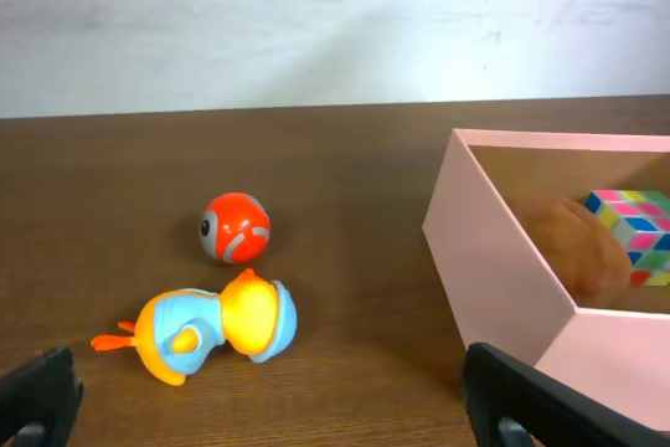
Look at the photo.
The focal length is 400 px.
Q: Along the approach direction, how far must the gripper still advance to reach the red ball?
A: About 20.9cm.
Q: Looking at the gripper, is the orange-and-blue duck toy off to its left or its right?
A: Left.
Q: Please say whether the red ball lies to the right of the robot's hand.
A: No.
